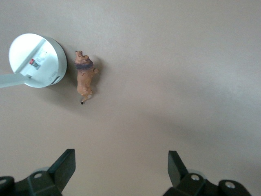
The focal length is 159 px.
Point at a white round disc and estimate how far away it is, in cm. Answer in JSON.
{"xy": [37, 61], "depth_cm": 35.4}
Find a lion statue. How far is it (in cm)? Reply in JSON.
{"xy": [84, 77], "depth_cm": 31.9}
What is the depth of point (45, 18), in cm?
35.1
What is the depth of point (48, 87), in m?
0.396
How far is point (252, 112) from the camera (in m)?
0.353
